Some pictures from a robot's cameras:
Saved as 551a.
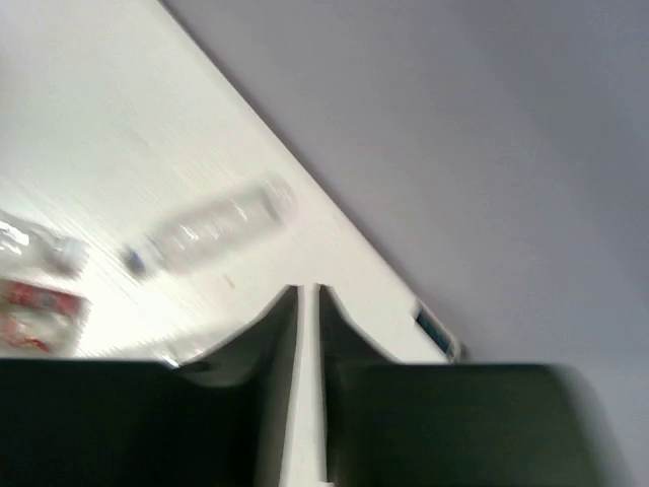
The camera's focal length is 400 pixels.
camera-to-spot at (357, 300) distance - 61.4 centimeters
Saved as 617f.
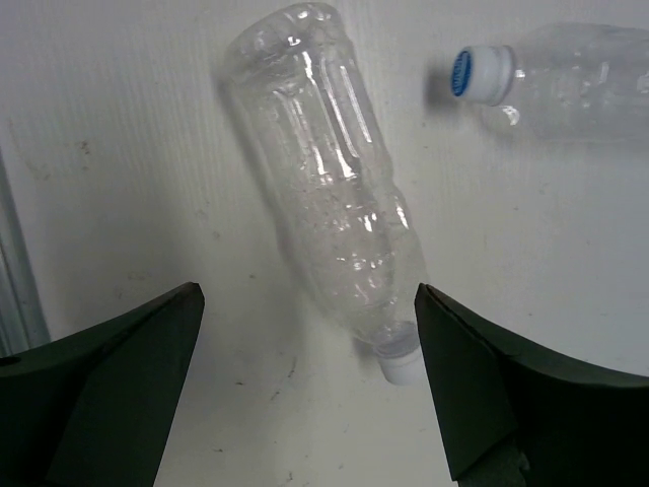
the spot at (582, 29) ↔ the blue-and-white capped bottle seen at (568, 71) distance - 2.8 centimeters
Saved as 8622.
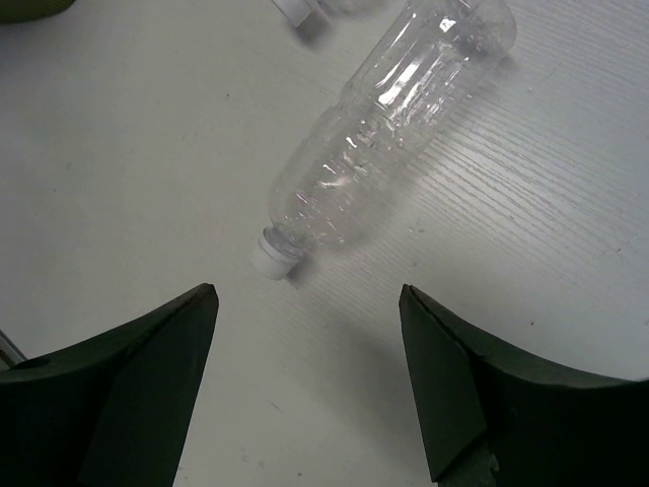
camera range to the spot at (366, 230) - 28.4 centimeters
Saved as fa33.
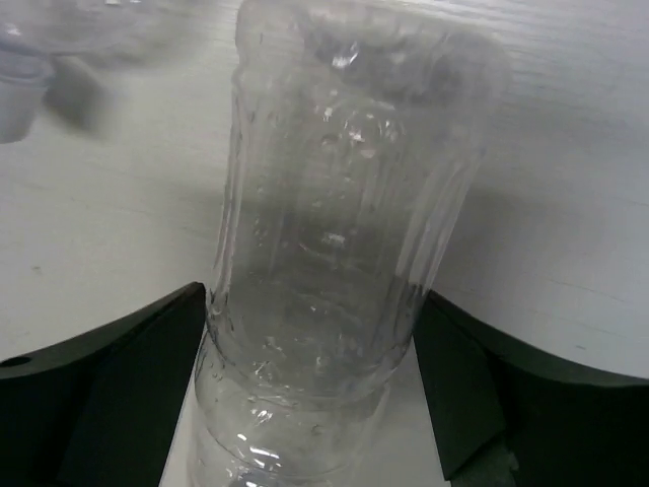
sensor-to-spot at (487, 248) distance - 13.9 centimeters
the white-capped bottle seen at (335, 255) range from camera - 14.5 centimeters
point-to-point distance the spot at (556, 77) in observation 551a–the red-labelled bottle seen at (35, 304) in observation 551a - 53.4 centimeters
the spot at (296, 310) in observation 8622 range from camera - 30.6 centimeters
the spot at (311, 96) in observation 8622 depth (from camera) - 29.5 centimeters
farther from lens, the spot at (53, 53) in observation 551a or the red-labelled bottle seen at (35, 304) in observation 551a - The spot at (53, 53) in observation 551a
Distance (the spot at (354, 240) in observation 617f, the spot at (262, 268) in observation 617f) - 6.2 centimeters
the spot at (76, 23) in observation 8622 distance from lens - 37.5 centimeters
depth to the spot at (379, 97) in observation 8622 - 27.2 centimeters
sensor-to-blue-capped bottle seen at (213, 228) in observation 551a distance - 51.1 centimeters
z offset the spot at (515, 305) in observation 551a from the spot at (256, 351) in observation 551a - 51.8 centimeters
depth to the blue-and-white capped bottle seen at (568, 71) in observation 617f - 26.6 centimeters
